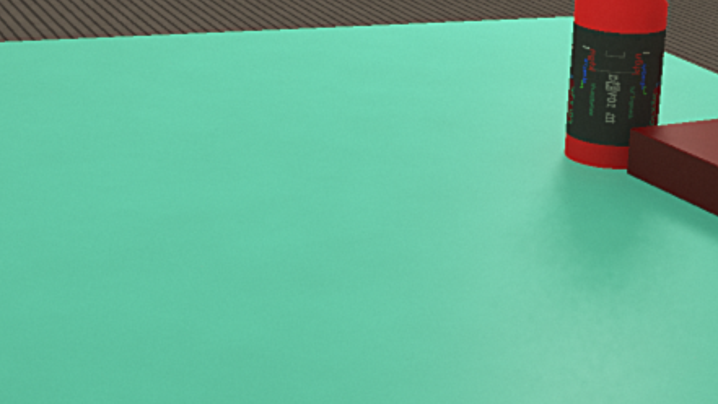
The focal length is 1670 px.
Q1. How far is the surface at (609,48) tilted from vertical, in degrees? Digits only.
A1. 0

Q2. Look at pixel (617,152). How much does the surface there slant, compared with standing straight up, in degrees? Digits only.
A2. 0

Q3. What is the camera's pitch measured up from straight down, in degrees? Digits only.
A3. 72

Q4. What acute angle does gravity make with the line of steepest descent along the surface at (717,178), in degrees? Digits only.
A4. 0

